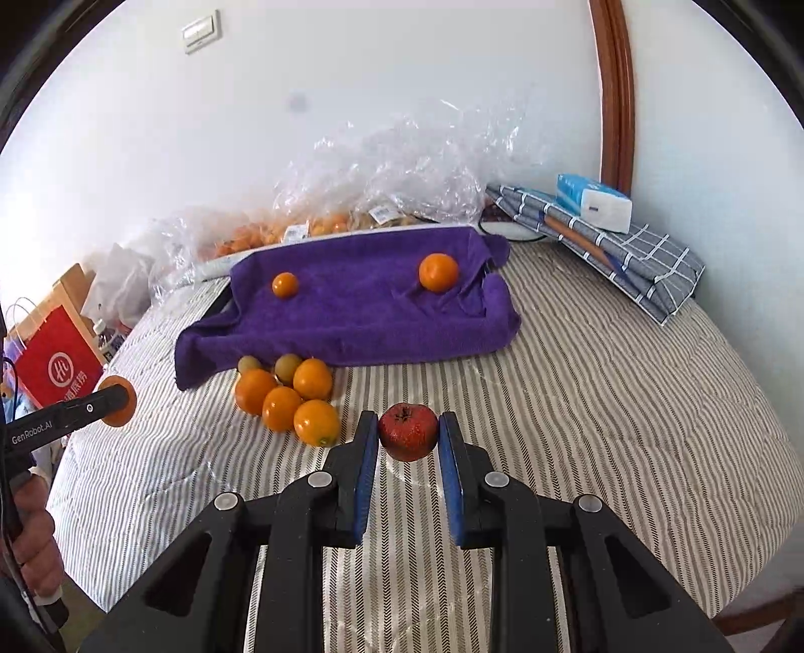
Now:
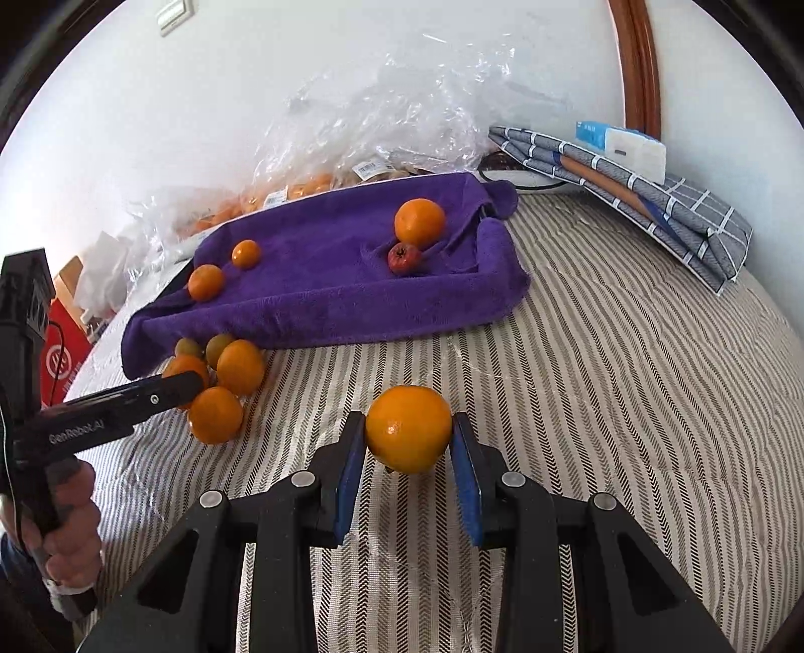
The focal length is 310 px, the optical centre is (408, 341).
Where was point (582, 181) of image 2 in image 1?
[560, 237]
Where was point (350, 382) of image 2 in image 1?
[402, 391]
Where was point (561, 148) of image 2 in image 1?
[545, 209]
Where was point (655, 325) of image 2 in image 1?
[609, 351]
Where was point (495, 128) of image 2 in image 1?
[492, 185]
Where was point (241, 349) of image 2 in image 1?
[311, 366]
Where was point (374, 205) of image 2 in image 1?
[394, 250]
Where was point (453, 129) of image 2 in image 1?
[458, 185]
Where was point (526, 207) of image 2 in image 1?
[515, 256]
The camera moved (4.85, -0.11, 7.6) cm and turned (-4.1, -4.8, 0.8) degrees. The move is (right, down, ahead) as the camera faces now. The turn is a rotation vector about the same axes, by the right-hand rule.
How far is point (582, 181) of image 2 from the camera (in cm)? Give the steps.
In image 1: (560, 237)
Lens distortion: too large to triangulate
Estimated depth ≈ 24.0 cm
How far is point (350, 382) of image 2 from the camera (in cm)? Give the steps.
In image 1: (402, 391)
Lens distortion: small
With the camera's turn undone = (402, 391) rotated by (4.1, 4.8, -0.8) degrees = (428, 368)
Disparity in x = 428 − 350 = 78 px
Pixels from centre = 428 − 408 = 20 px
Depth = (focal length × move right − pixels from centre × move ahead) / disparity = (310 × 4.85 − 20 × 7.6) / 78 = (1503.5 − 152) / 78 = 1351.5 / 78 = 17.3 cm
